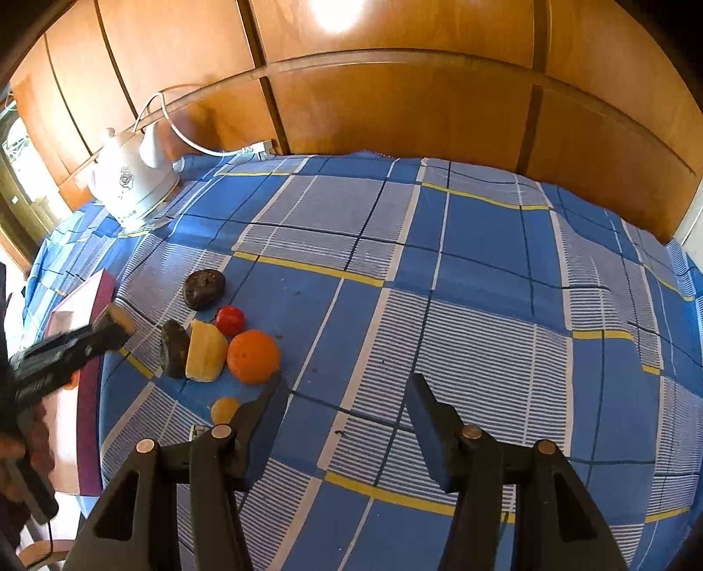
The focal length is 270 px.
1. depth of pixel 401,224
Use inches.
10.3 in
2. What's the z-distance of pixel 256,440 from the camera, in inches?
2.9 in
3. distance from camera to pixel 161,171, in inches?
13.5 in
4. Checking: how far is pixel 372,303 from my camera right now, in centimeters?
22.0 cm
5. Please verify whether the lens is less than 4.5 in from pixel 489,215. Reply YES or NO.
NO
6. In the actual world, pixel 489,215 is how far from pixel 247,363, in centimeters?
27.8 cm
